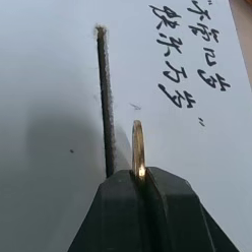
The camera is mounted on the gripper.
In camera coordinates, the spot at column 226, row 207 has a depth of 12.4 centimetres.
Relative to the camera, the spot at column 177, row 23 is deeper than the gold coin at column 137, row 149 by 4.8 centimetres.
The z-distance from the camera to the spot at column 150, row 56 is 14.2 centimetres.
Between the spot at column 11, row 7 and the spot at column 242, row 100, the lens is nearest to the spot at column 11, row 7.
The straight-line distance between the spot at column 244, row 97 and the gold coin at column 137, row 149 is 6.3 centimetres.
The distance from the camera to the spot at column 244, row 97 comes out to 15.4 centimetres.
